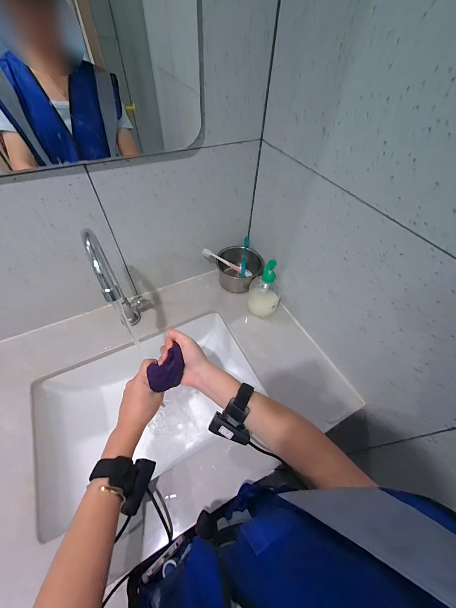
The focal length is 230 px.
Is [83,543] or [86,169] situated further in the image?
[86,169]

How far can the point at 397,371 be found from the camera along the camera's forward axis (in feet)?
1.388

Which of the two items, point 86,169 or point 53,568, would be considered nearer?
point 53,568

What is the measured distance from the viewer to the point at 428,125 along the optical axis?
0.267m

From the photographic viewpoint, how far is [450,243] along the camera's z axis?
29.0 cm

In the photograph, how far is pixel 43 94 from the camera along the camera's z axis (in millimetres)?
711

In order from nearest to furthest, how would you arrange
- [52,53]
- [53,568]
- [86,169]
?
[53,568]
[86,169]
[52,53]

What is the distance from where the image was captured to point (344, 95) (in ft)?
1.096

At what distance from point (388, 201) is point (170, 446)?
2.260 feet

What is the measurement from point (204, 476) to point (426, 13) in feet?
2.261

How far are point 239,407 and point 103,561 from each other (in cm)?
23.6

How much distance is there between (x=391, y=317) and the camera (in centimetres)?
39.7

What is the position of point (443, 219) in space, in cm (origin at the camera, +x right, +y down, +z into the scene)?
(26.6, -10.4, 28.7)

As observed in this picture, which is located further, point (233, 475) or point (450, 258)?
point (233, 475)

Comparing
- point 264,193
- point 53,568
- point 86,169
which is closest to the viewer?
point 53,568

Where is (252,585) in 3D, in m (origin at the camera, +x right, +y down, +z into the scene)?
(0.021, 0.244, 0.202)

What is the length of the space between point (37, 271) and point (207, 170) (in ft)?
1.398

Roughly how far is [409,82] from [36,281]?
0.706 m

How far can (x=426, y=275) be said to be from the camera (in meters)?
0.324

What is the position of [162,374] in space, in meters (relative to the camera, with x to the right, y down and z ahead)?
(-0.114, 0.125, 0.410)

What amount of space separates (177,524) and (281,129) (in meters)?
0.743

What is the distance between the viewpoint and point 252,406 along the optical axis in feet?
1.217

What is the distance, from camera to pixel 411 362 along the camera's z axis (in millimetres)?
395
